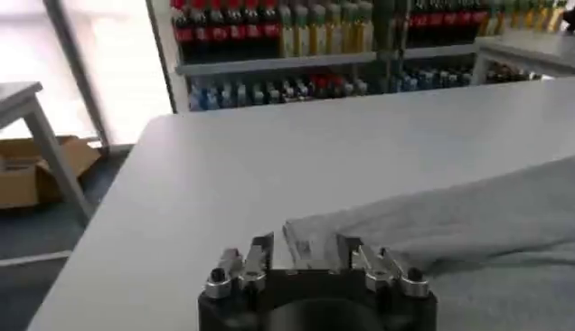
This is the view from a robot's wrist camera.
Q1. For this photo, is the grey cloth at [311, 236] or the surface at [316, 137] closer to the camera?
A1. grey cloth at [311, 236]

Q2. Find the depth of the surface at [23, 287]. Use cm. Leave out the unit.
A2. 115.8

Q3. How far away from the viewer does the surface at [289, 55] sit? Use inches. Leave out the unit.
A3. 52.0

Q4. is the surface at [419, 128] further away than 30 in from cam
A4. No.

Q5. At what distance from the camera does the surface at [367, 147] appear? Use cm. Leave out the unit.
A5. 45.9

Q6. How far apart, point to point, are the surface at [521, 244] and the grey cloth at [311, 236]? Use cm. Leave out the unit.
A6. 18.9

